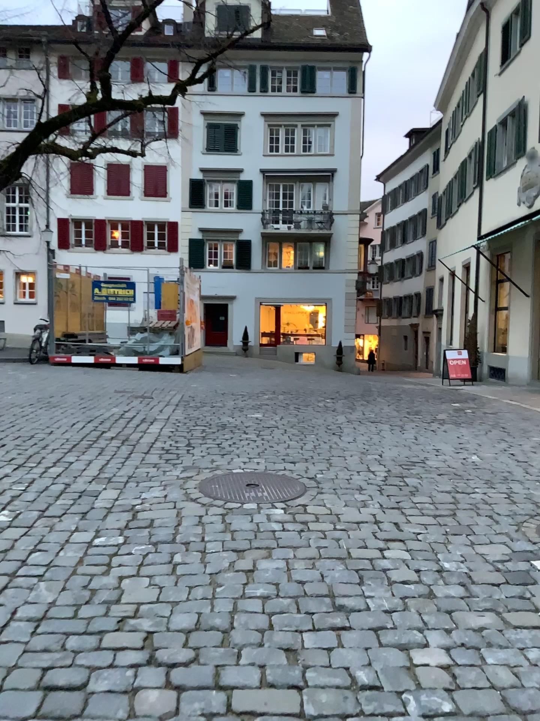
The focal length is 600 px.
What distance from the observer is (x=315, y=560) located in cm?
306

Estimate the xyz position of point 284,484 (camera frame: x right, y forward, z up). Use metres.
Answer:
(0.11, 4.35, -0.96)

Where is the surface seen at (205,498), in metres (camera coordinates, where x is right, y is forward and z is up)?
(-0.43, 4.02, -0.98)

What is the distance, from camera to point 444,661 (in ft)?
7.34

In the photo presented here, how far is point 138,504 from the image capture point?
3861 millimetres

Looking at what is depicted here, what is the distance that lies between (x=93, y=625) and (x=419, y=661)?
1.29 metres

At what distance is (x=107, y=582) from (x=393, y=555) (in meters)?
1.46

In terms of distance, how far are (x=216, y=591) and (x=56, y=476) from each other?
2.13 metres

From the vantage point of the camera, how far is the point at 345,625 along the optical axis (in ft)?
8.06

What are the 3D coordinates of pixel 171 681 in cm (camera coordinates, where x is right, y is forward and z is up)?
(-34, 208, -114)

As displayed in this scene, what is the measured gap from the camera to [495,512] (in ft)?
12.6

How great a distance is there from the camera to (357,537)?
337 centimetres

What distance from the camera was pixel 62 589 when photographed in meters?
2.73

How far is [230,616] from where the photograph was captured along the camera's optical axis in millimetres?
2508

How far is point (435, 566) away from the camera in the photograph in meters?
3.03
